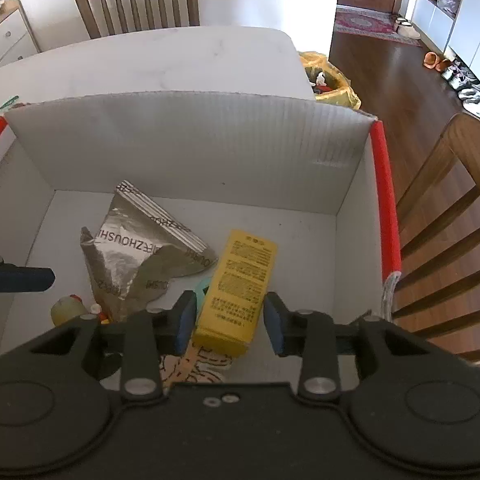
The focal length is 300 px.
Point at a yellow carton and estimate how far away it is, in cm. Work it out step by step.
Location: (238, 287)
Endpoints: (217, 353), (255, 236)
Apparent size = sqrt((255 - 217)^2 + (353 - 236)^2) = 123 px
Actual size: about 6.2 cm
Distance from the camera = focal length * actual size / apparent size = 300 * 6.2 / 123 = 15.1 cm
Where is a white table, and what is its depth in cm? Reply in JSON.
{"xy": [156, 59], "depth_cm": 38.4}
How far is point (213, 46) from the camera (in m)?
0.391
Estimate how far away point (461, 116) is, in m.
0.303
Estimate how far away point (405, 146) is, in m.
1.285
